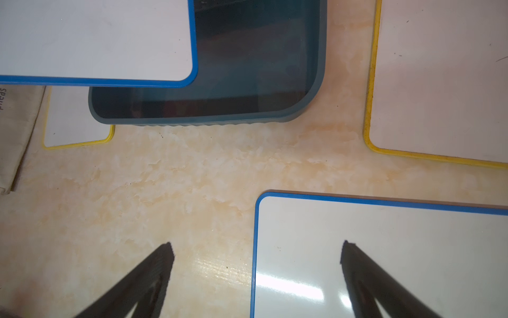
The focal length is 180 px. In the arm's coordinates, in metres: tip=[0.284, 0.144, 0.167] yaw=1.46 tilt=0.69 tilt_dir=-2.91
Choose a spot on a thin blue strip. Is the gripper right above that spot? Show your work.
Thin blue strip: pixel (309, 197)
Where the gripper would land: (285, 217)
Error right in the image ≈ 0.033 m
Error up in the image ≈ 0.026 m
Image right, in the arm's axes = (cos(yaw), sin(yaw)) = (cos(1.46), sin(1.46)) = (0.111, 0.994)
Image up, in the arm's axes = (-sin(yaw), cos(yaw)) = (-0.994, 0.111)
Move = error right · image right + error up · image up = 0.033 · (0.111, 0.994) + 0.026 · (-0.994, 0.111) = (-0.022, 0.036) m
New position = tip + move = (0.284, 0.144) + (-0.022, 0.036) = (0.262, 0.180) m
Distance to move = √((-0.022)² + 0.036²) = 0.042 m
Lined up (within 0.02 m)? 0.042 ≥ 0.02, so no
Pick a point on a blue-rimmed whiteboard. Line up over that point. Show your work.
Blue-rimmed whiteboard: pixel (69, 42)
Where the gripper would land: (285, 217)
Error right in the image ≈ -0.156 m
Error up in the image ≈ 0.144 m
Image right, in the arm's axes = (cos(yaw), sin(yaw)) = (cos(1.46), sin(1.46)) = (0.111, 0.994)
Image up, in the arm's axes = (-sin(yaw), cos(yaw)) = (-0.994, 0.111)
Move = error right · image right + error up · image up = -0.156 · (0.111, 0.994) + 0.144 · (-0.994, 0.111) = (-0.160, -0.139) m
New position = tip + move = (0.284, 0.144) + (-0.160, -0.139) = (0.124, 0.005) m
Distance to move = √((-0.160)² + (-0.139)²) = 0.212 m
Lined up before the move (within 0.02 m)? 0.212 ≥ 0.02, so no
